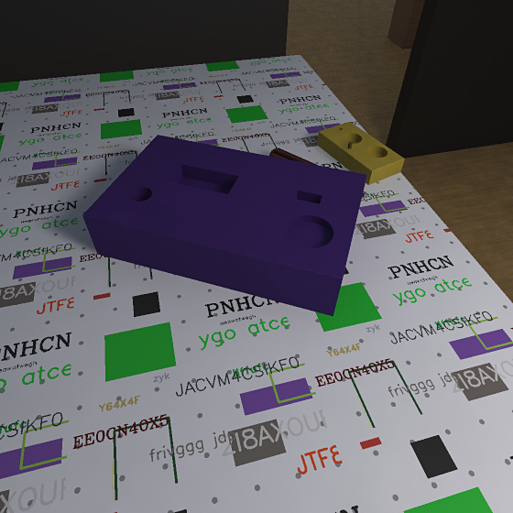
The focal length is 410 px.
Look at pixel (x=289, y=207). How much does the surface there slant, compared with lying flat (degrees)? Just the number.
0
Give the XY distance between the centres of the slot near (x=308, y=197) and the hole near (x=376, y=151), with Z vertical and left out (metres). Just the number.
0.150
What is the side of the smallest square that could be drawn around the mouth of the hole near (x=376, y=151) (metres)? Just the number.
0.024
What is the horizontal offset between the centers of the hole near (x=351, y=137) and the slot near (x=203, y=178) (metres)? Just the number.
0.202
